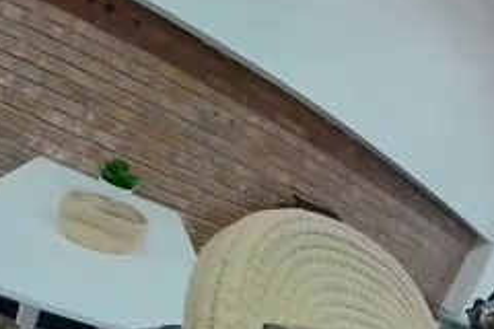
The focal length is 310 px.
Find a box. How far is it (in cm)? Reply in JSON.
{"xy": [106, 225], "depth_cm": 65.6}
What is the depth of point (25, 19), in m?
0.982
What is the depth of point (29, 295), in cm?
42.2
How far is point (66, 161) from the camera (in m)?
1.144
